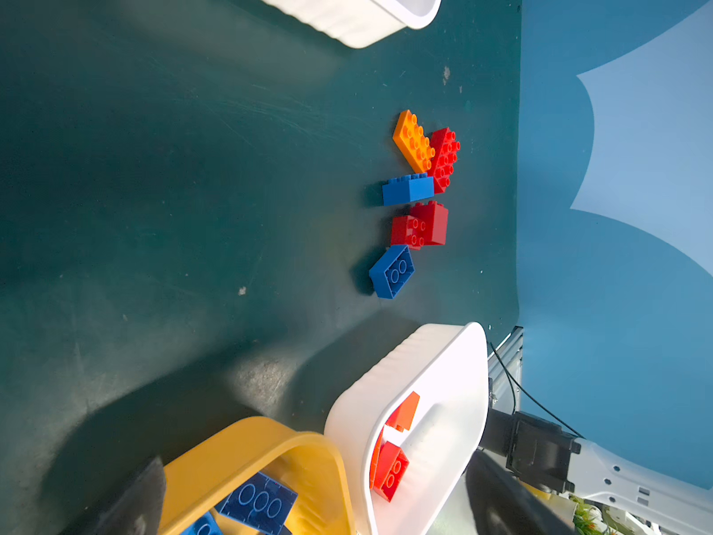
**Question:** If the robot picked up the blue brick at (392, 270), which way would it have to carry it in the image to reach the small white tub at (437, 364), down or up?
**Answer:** Down.

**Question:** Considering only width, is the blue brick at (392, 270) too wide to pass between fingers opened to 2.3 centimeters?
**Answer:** Yes.

